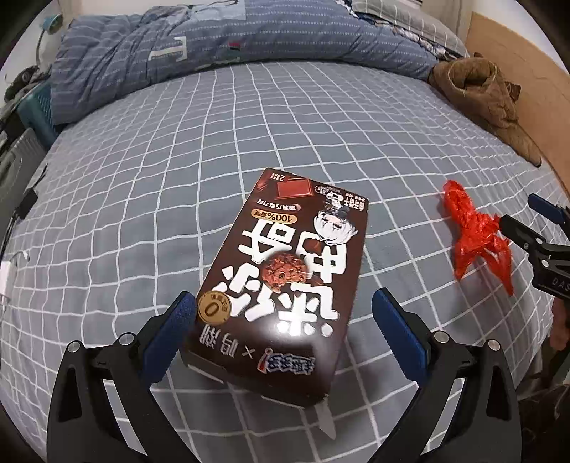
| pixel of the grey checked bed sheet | <143, 185> |
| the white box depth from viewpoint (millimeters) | white box not visible |
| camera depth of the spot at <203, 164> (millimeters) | 259 |
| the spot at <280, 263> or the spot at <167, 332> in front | spot at <167, 332> |
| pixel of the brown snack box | <285, 281> |
